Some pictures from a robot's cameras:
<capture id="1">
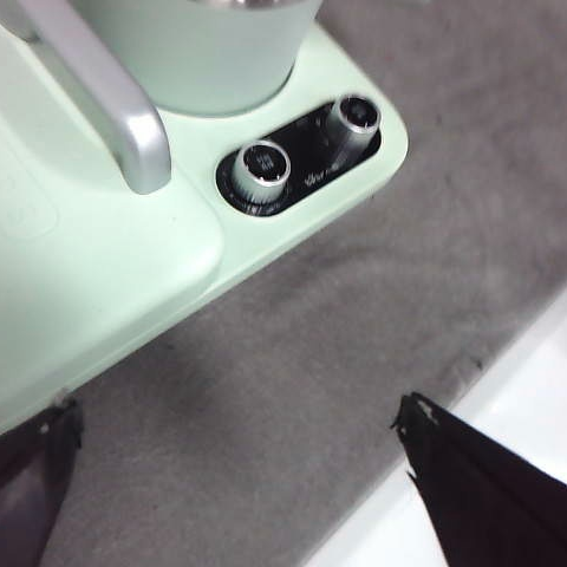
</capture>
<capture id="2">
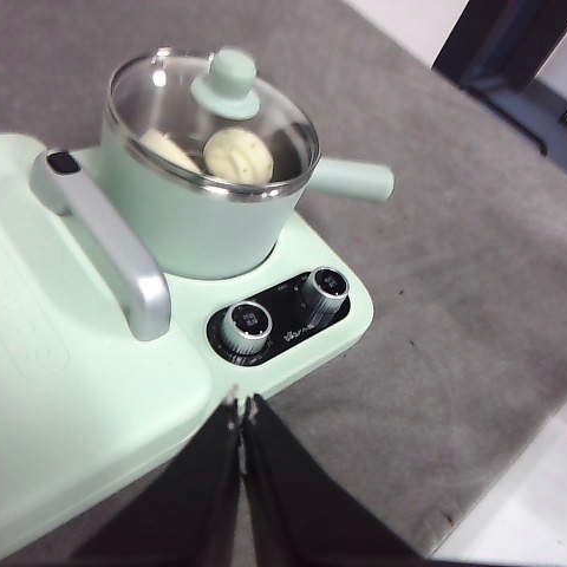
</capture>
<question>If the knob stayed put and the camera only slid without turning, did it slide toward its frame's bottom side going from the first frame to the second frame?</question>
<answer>no</answer>
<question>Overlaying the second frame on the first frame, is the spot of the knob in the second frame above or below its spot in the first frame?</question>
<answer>below</answer>
